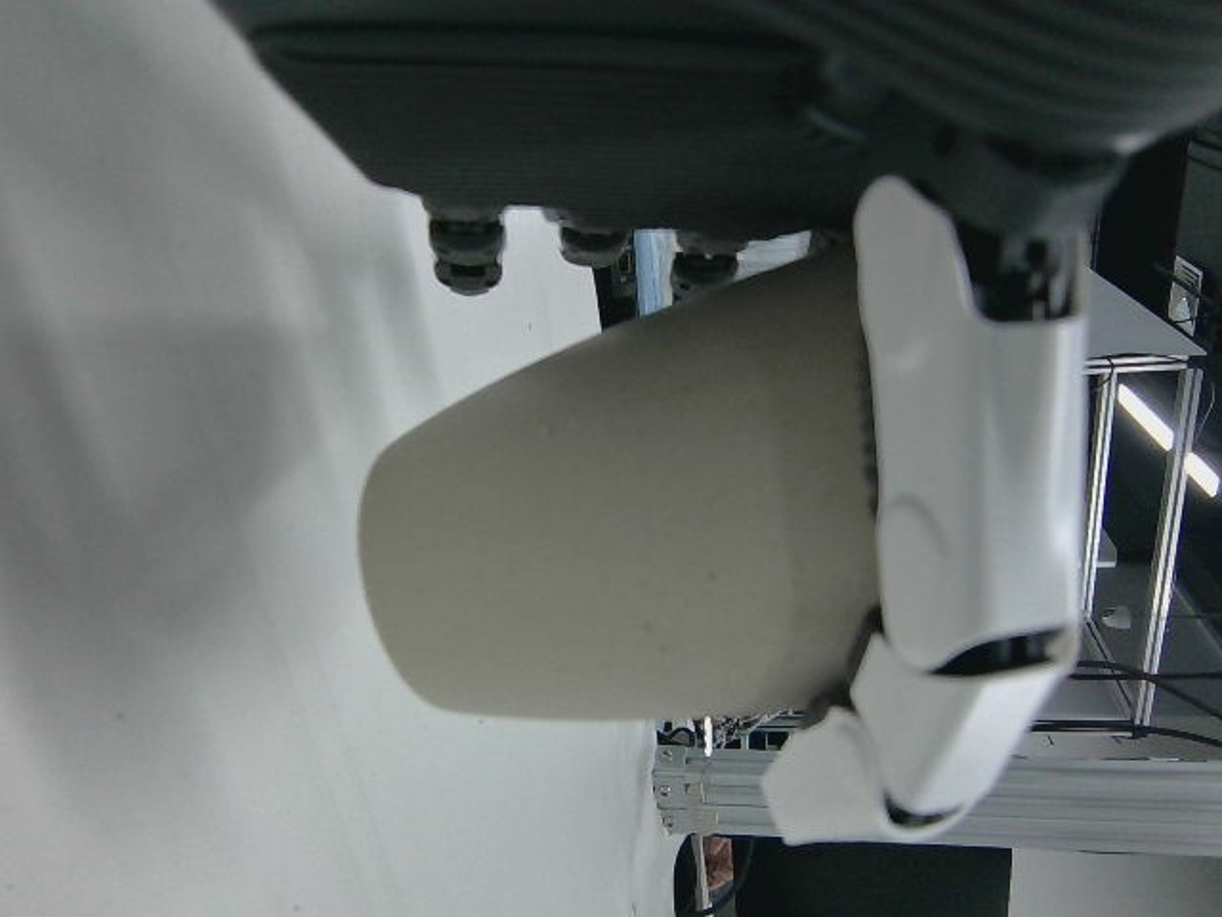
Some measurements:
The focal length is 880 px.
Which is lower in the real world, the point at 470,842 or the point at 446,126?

the point at 470,842

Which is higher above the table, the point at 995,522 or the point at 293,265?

the point at 995,522

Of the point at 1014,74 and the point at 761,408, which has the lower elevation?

the point at 761,408

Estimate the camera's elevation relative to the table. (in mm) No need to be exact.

129 millimeters

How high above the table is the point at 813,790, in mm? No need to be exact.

128 millimeters

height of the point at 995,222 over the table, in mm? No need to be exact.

145 millimeters

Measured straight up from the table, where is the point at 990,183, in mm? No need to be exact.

144 millimeters

